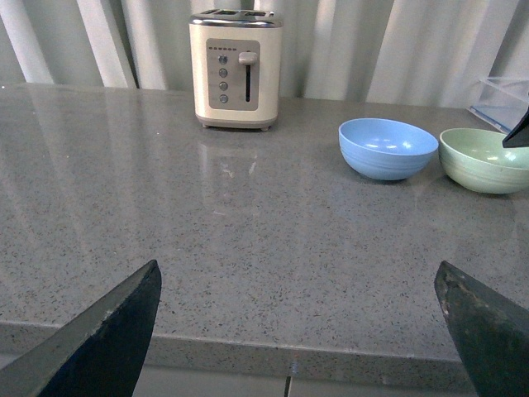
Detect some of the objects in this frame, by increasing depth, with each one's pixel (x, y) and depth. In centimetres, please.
light green bowl: [477, 160], 39.3 cm
blue bowl: [376, 148], 50.5 cm
cream toaster: [235, 54], 50.5 cm
clear plastic container: [502, 102], 68.7 cm
white curtain: [412, 52], 74.0 cm

